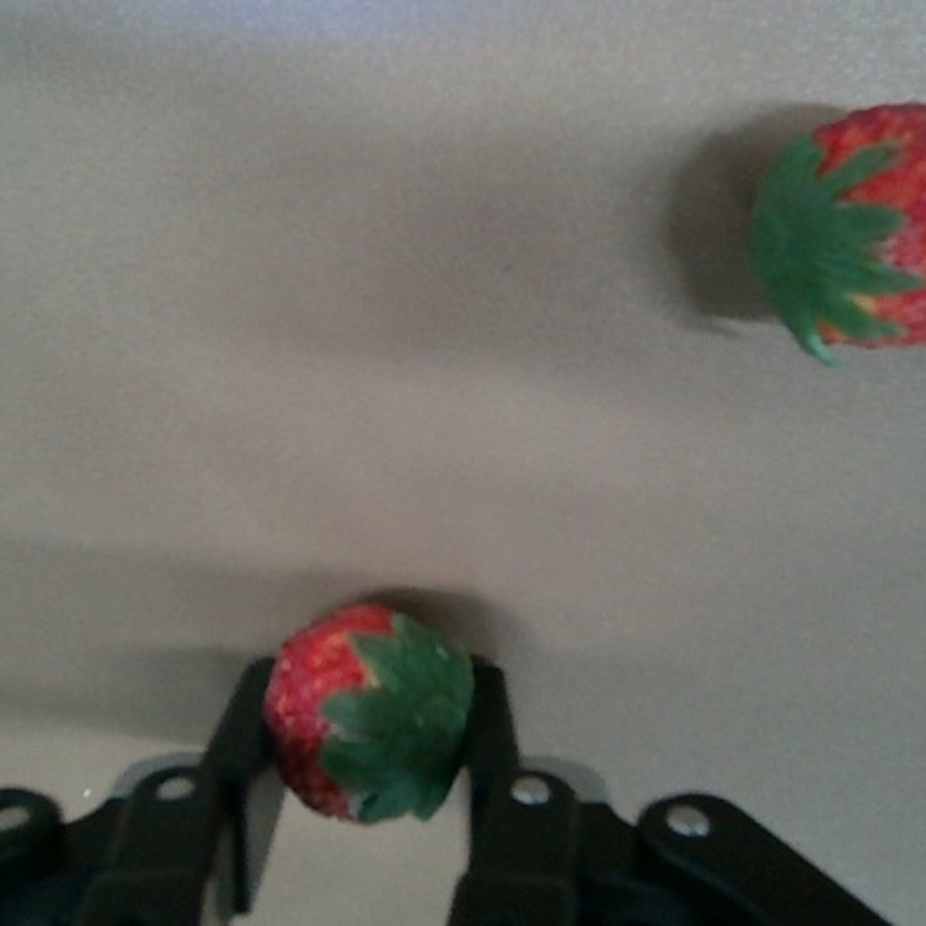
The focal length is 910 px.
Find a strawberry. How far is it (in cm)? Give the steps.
Location: (371, 716)
Endpoints: (346, 818), (387, 609)
Size in pixels = √((387 - 346)² + (818 - 609)²) = 213 px
Real size ≈ 3.0 cm
Distance = focal length × real size / size in pixels = 910 × 3.0 / 213 = 12.8 cm
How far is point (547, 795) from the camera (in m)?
0.115
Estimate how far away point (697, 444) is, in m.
0.141
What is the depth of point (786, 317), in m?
0.118
